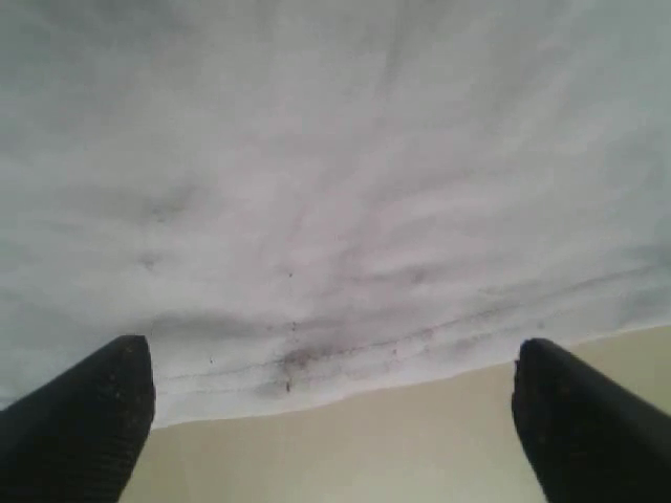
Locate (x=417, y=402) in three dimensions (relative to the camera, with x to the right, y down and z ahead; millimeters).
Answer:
(31, 64, 195)

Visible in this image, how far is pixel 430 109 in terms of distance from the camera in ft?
0.553

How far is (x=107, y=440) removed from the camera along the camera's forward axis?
0.322 feet

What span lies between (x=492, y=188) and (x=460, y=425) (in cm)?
9.1

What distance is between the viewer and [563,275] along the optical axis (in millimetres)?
184

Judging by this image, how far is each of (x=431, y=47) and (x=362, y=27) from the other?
0.074ft

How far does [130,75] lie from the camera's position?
16.3 cm

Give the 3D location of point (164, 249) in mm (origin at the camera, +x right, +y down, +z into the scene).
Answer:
(-58, 6, 178)

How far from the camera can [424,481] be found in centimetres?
20.2

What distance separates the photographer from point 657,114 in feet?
0.561

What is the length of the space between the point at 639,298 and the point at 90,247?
0.634 ft

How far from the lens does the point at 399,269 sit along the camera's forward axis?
7.17 inches

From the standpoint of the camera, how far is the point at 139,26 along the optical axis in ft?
0.523

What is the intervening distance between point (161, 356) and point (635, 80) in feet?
0.611

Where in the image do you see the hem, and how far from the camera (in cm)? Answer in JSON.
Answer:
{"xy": [316, 367], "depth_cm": 18.9}
